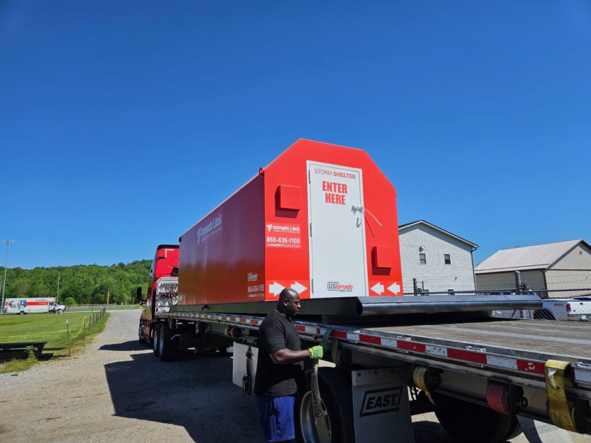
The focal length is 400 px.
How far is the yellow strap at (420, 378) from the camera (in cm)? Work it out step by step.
Opposite edges: (424, 366), (425, 394)
True size ≈ 19.6 cm
Size in the image = √((425 - 424)² + (394 - 366)²) = 28 px
Depth = focal length · true size / size in the image = 400 · 19.6 / 28 = 280.0 cm
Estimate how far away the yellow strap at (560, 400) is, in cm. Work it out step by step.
Opposite edges: (556, 359), (562, 429)
True size ≈ 32.0 cm
Size in the image = √((562 - 556)² + (429 - 359)²) = 70 px
Depth = focal length · true size / size in the image = 400 · 32.0 / 70 = 182.9 cm
